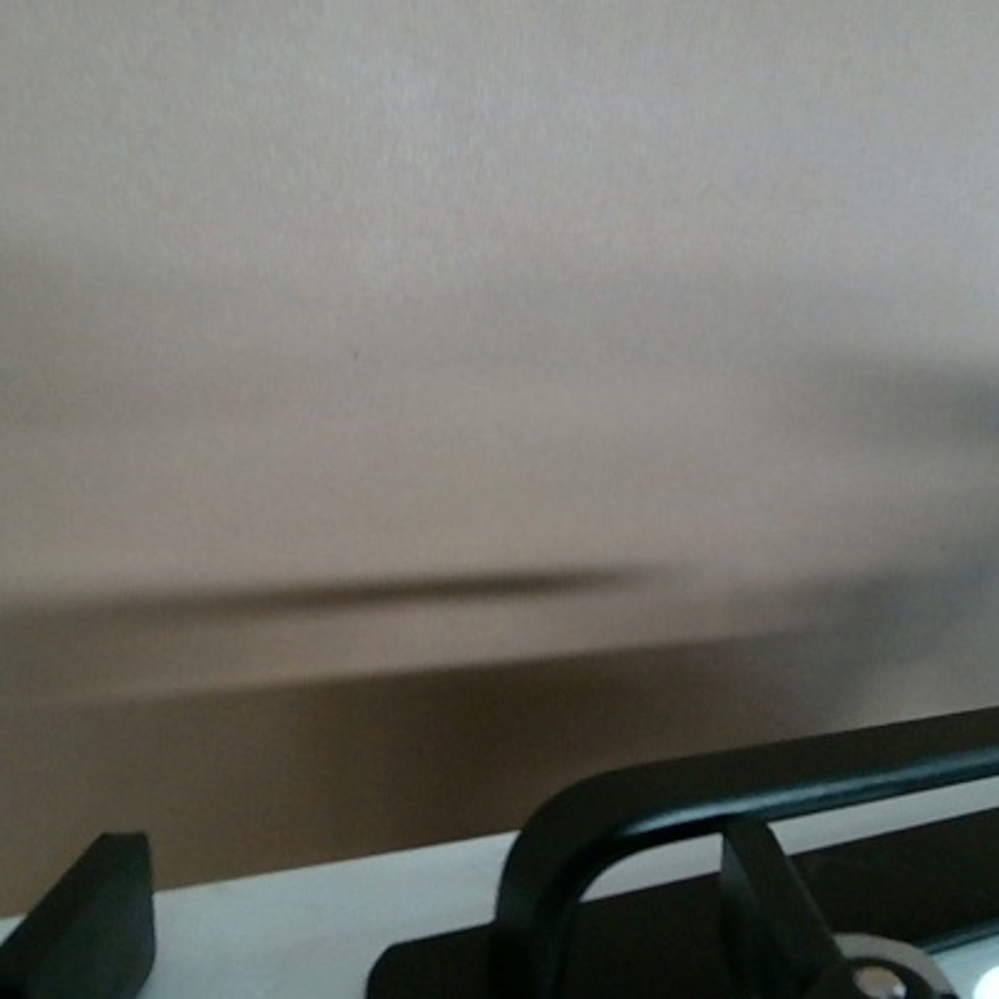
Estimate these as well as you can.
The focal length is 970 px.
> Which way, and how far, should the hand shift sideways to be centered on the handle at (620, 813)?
Right by 2.9 centimeters
